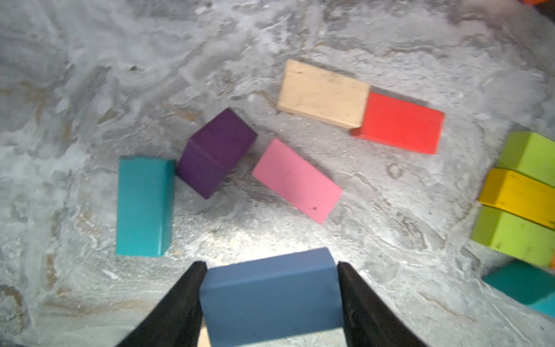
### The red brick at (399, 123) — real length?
6.0 cm

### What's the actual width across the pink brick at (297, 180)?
2.9 cm

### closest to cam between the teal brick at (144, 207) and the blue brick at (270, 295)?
The blue brick

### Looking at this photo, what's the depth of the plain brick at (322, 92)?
13.1 cm

